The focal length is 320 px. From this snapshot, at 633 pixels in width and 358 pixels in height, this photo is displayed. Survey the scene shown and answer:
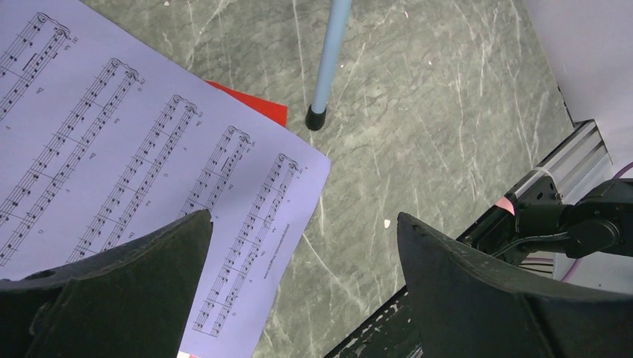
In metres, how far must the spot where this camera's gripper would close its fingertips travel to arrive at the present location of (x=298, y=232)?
0.167

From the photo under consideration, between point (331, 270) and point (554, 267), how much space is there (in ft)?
1.258

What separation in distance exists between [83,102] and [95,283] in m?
0.233

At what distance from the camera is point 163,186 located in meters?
0.265

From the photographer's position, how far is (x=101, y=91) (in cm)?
25.2

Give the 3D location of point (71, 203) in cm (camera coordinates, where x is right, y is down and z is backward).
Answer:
(-18.2, 1.7, -23.7)

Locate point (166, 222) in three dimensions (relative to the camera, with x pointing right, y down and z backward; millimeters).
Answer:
(-122, 34, -263)

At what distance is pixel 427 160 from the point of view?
1.304ft

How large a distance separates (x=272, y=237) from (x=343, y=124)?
144 mm

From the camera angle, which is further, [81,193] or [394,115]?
[394,115]

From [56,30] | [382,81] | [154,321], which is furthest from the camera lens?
[382,81]

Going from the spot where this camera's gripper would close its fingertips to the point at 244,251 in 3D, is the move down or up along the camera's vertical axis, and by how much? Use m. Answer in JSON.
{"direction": "down", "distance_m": 0.045}

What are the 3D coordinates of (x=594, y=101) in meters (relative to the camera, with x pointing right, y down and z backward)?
(0.489, -0.139, -0.559)

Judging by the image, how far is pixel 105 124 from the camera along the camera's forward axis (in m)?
0.252

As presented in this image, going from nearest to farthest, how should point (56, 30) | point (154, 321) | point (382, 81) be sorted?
point (154, 321) < point (56, 30) < point (382, 81)

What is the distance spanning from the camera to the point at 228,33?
0.306m

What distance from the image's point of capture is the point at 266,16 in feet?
1.064

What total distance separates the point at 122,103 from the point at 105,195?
7.5cm

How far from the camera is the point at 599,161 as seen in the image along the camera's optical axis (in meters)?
0.570

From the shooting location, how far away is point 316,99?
0.957 ft

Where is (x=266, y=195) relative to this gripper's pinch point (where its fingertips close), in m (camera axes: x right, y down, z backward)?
(-0.040, -0.004, -0.149)

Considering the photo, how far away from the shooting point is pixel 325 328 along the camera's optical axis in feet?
1.052

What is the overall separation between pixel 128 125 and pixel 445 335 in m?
0.268

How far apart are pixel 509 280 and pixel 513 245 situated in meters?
0.428

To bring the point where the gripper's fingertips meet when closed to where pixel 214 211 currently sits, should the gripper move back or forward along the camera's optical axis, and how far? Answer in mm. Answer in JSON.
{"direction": "forward", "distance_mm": 129}

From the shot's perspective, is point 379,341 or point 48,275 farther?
point 379,341

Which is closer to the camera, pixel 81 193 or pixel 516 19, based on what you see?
pixel 81 193
